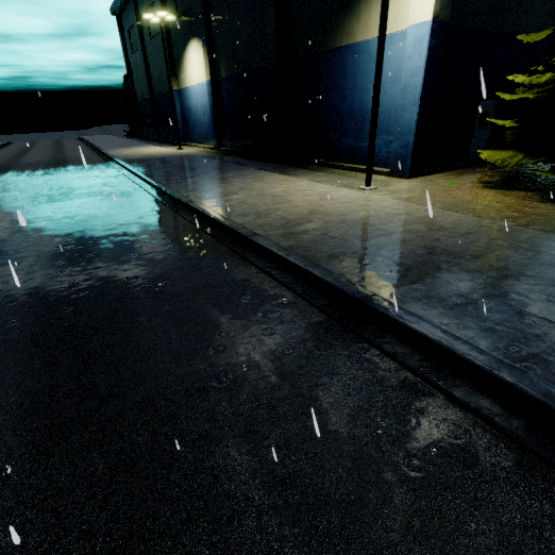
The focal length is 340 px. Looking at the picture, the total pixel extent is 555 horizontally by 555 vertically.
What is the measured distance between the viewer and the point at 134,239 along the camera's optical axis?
29.7 feet

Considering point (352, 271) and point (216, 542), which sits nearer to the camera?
point (216, 542)

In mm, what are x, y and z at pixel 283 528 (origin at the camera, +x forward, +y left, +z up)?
(2511, -43, -1946)

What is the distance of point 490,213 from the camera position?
380 inches

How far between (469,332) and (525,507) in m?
2.10

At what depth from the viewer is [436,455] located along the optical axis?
307cm

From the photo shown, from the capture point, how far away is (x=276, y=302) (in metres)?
5.74

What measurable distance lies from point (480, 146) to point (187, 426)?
63.8ft

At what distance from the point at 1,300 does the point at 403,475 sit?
7.12m

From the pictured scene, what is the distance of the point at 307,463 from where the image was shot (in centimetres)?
302

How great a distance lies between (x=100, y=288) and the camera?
6.42 meters

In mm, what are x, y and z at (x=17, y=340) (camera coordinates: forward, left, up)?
(4904, 3906, -956)

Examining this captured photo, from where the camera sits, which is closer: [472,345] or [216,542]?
[216,542]

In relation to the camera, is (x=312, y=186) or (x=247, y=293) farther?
(x=312, y=186)

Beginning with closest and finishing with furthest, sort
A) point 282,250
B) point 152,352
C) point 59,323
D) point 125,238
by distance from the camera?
point 152,352, point 59,323, point 282,250, point 125,238

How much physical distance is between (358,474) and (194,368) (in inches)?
90.5

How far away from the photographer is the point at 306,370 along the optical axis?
4.16m

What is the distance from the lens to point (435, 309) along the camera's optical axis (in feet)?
16.0

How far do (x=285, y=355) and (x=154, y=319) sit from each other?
2293mm

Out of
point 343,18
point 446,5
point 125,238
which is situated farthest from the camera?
point 343,18

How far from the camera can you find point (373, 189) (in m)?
13.2

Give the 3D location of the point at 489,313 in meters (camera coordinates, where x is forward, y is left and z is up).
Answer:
(4.76, -2.90, -0.50)

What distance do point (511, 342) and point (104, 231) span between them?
9937 millimetres
